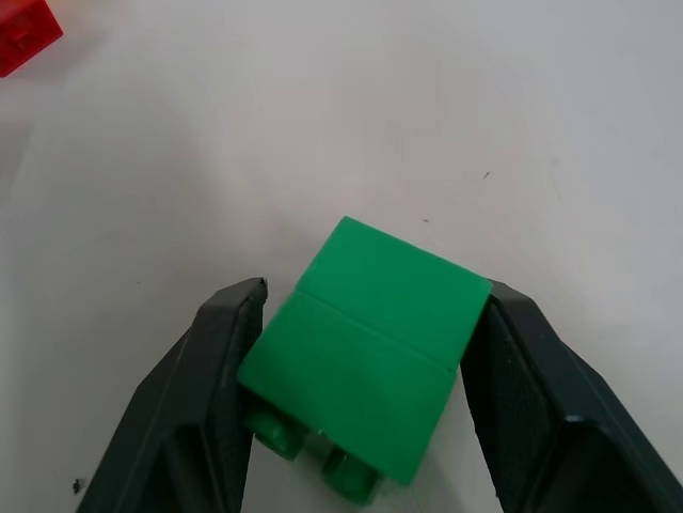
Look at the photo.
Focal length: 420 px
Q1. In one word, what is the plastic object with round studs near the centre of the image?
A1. Brick

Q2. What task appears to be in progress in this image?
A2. The gripper is grasping joined green toy bricks over a white surface.

Q3. Depth-wise, point <453, 200> or point <376, 314>: which comes first?
A3. point <376, 314>

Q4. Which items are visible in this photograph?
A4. Green toy bricks, part of a red brick, black gripper fingers, white surface

Q5. So how far away from us is the green block at <369, 359> in this picture?
A5. about 7.2 centimeters

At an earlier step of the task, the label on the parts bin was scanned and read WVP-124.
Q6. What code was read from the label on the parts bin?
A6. WVP-124

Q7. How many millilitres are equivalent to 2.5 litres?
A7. 2,500 millilitres

